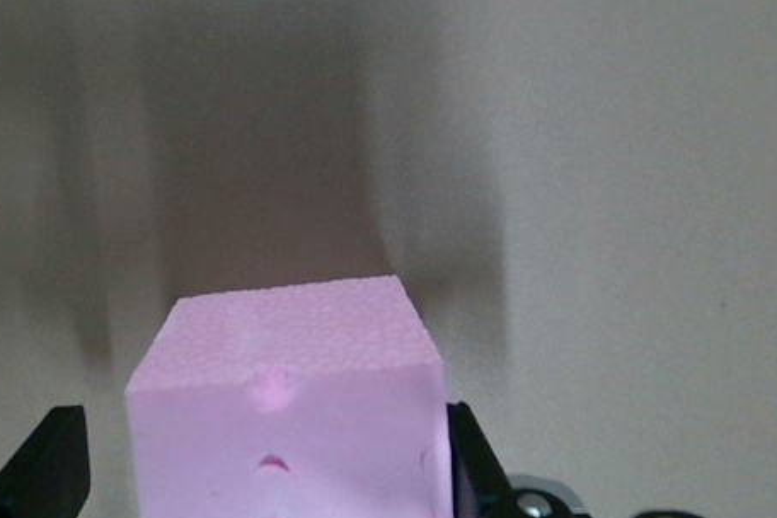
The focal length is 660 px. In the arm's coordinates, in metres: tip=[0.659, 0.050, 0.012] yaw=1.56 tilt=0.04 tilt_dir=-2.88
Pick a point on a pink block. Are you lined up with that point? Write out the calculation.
Pink block: at (287, 450)
Where the gripper would land: (262, 418)
Error right in the image ≈ 0.008 m
Error up in the image ≈ 0.011 m (measured parallel to the ground, though from here the point appears below the landing spot)
Image right, in the arm's axes = (cos(yaw), sin(yaw)) = (cos(1.56), sin(1.56)) = (0.011, 1.000)
Image up, in the arm's axes = (-sin(yaw), cos(yaw)) = (-1.000, 0.011)
Move = error right × image right + error up × image up = 0.008 × (0.011, 1.000) + 0.011 × (-1.000, 0.011) = (-0.011, 0.008) m
New position = tip + move = (0.659, 0.050) + (-0.011, 0.008) = (0.648, 0.058) m
Length of the move = √((-0.011)² + 0.008²) = 0.014 m
Lined up (within 0.02 m)? 0.014 < 0.02, so yes
